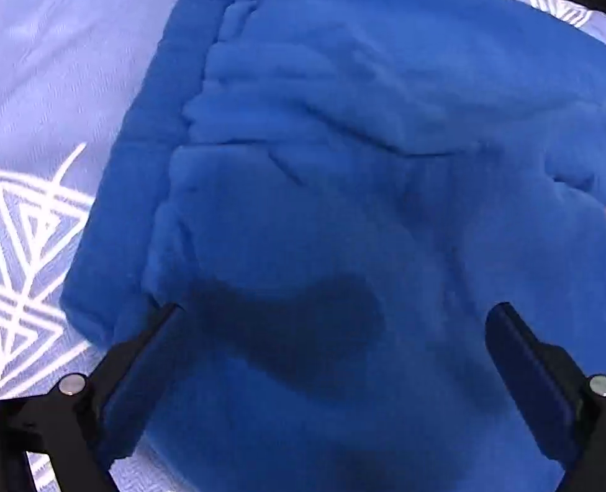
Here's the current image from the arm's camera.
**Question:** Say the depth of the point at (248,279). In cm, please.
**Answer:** 13.3 centimetres

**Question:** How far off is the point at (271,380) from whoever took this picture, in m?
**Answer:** 0.124 metres

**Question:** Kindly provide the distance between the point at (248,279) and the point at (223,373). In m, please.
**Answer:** 0.034 metres

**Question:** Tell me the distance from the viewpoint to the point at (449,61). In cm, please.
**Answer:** 18.9 centimetres

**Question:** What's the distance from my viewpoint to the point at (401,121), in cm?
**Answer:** 15.7 centimetres

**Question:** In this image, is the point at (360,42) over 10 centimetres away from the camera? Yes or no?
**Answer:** Yes

